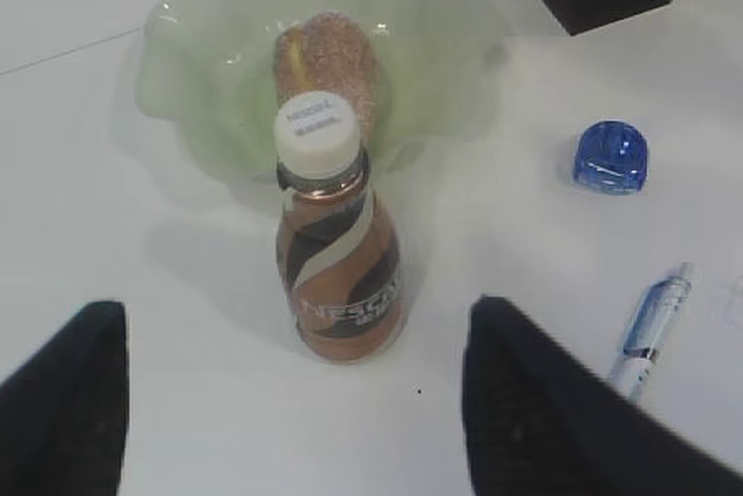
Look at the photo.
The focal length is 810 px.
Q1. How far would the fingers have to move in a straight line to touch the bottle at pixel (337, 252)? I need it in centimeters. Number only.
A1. 21.8

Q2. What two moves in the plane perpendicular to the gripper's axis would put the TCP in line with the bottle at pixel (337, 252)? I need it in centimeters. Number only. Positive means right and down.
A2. (2.0, 9.1)

